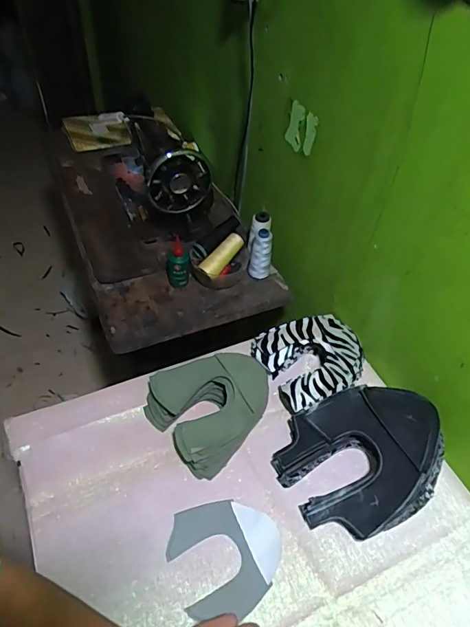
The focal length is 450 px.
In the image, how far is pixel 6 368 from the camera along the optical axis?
68.18 inches

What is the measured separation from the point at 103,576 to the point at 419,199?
67.0cm

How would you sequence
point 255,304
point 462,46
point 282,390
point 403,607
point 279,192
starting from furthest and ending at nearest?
point 279,192 → point 255,304 → point 282,390 → point 403,607 → point 462,46

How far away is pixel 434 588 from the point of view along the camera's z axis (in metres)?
0.601

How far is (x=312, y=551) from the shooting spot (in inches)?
24.46

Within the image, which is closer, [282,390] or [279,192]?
[282,390]

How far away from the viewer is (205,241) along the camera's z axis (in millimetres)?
951

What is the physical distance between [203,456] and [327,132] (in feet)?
1.988

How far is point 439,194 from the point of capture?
61.3 centimetres

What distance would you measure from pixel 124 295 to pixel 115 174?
445 mm

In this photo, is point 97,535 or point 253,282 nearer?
point 97,535

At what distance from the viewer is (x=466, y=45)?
51.0cm

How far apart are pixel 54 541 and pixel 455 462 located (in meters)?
0.601

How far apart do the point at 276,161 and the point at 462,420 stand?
0.655 meters

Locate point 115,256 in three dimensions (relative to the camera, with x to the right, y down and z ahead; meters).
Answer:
(-0.275, -0.131, 1.042)

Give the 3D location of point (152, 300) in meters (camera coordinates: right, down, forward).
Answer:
(-0.169, -0.028, 0.930)

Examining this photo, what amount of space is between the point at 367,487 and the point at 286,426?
0.524 feet

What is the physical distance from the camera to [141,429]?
735mm

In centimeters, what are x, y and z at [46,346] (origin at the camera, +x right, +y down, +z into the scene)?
(-75.7, 13.1, 181.2)

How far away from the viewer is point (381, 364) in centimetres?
80.0

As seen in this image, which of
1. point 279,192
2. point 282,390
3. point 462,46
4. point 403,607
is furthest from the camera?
point 279,192

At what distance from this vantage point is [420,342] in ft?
2.302
